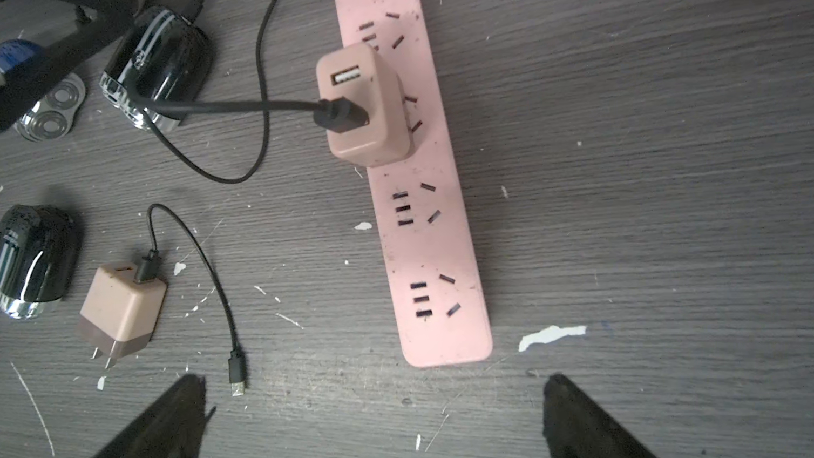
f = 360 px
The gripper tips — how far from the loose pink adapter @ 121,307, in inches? 8.6
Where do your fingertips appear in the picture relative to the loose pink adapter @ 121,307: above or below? below
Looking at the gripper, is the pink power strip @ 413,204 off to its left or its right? right
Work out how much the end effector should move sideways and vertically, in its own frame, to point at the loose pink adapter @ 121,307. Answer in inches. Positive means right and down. (-6.7, 3.2)
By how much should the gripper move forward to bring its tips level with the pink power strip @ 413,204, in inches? 3.7
